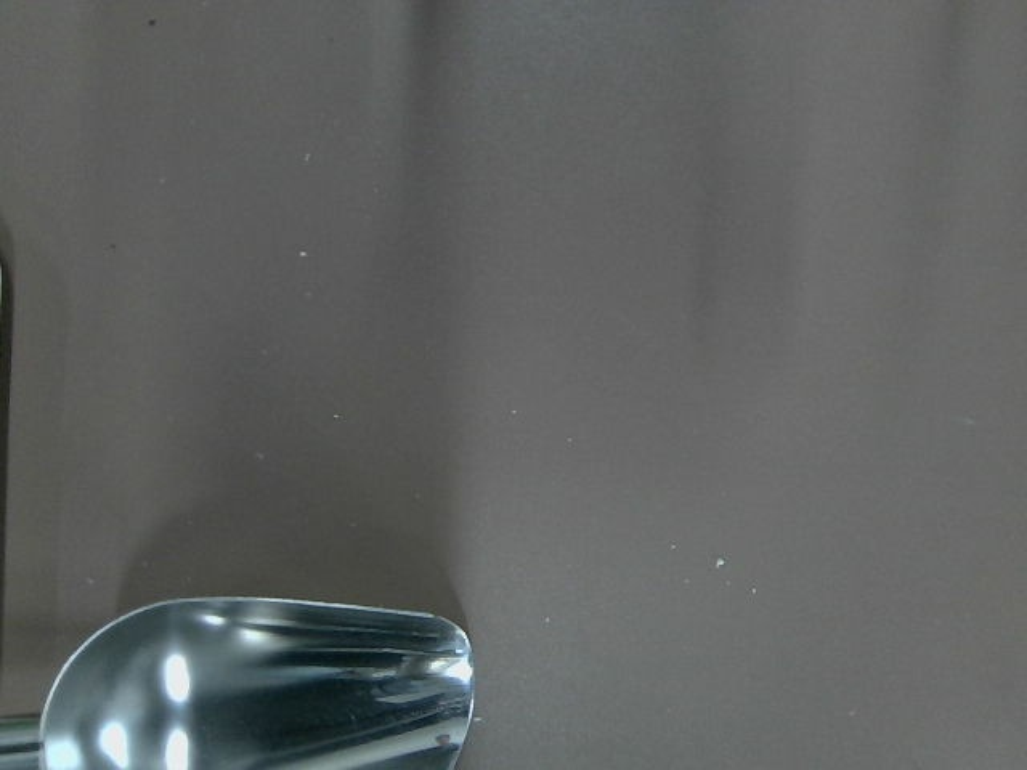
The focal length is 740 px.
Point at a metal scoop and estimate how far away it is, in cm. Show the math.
Location: (263, 682)
Edges: (53, 683), (474, 683)
Size in the image = 474 - 53 = 421 px
Actual size ~ 14.6 cm
Distance = focal length * actual size / size in the image = 740 * 14.6 / 421 = 25.7 cm
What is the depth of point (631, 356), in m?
0.288
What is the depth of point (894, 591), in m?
0.291
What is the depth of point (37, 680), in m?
0.301
